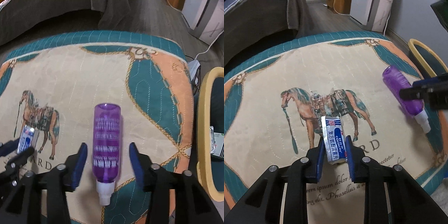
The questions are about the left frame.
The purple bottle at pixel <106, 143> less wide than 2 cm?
No
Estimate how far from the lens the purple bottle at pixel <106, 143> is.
Somewhere near 4 in.
